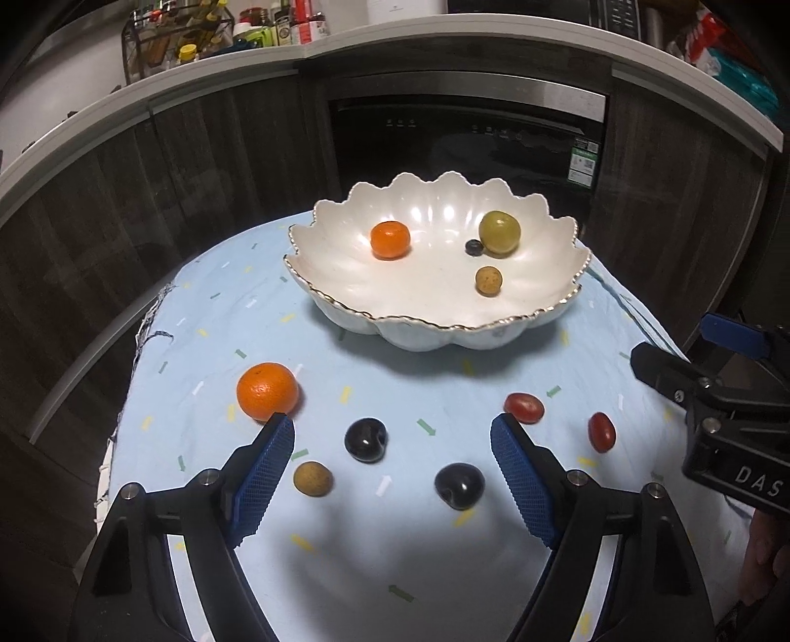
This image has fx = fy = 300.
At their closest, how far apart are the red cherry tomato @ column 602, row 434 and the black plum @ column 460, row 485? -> about 8.9 cm
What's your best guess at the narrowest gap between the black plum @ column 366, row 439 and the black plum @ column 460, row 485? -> about 3.7 cm
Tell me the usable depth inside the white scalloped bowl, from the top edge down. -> about 6.2 cm
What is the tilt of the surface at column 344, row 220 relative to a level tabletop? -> about 54 degrees
